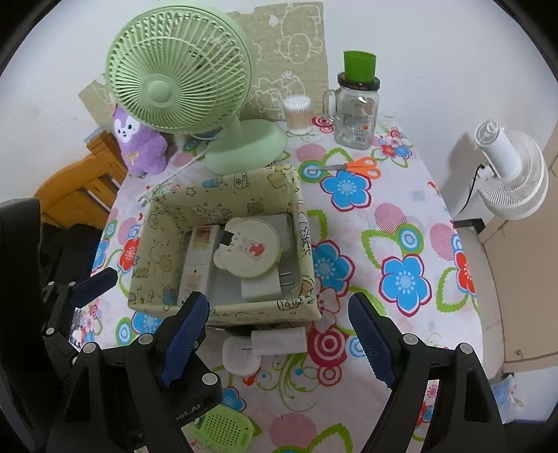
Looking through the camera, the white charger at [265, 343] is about 20 cm away.
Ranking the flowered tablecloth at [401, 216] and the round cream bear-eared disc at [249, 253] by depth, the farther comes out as the flowered tablecloth.
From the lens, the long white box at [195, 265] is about 27 cm away.
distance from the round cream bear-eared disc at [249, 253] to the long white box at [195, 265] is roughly 8 cm
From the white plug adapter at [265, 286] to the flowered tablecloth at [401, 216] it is 23 cm.
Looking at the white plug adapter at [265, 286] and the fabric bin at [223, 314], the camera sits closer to the fabric bin.
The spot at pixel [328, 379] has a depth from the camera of 21 cm.
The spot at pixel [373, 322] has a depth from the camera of 8 cm.
